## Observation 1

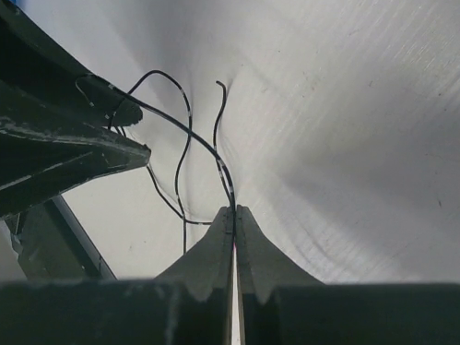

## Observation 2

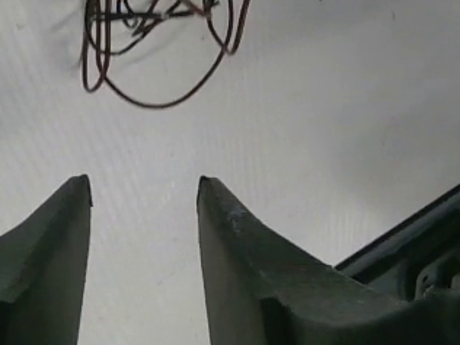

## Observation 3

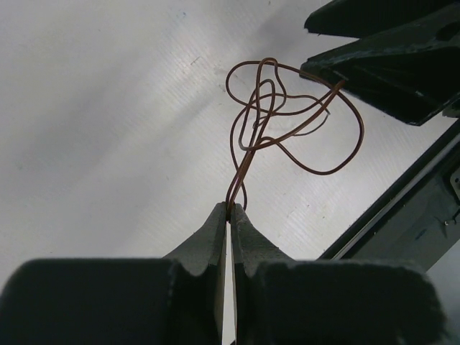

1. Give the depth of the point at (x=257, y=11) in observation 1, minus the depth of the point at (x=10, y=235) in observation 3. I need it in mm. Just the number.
-79
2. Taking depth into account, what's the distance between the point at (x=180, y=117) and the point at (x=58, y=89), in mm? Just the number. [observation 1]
67
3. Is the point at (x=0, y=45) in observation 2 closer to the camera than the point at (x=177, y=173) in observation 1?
yes
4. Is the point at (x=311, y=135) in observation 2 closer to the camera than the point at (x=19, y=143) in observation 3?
no
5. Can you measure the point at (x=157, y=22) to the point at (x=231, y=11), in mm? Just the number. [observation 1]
54
